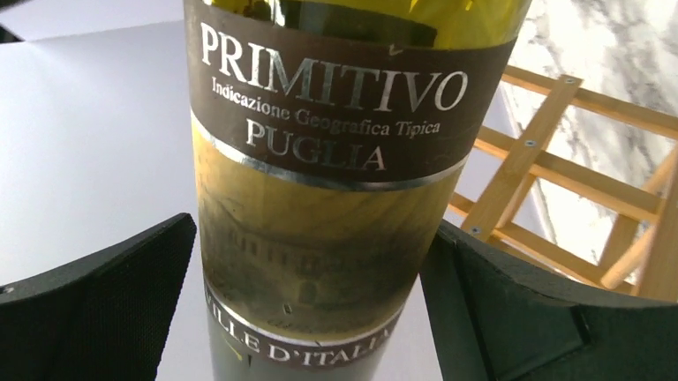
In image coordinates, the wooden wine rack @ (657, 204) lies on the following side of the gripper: right.
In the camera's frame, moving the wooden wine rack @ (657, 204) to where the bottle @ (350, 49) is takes 9.3 inches left, 1.6 inches up and 8.3 inches back.
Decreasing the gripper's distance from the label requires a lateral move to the right.
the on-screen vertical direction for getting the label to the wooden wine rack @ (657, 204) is down
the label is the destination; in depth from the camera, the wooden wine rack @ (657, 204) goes closer
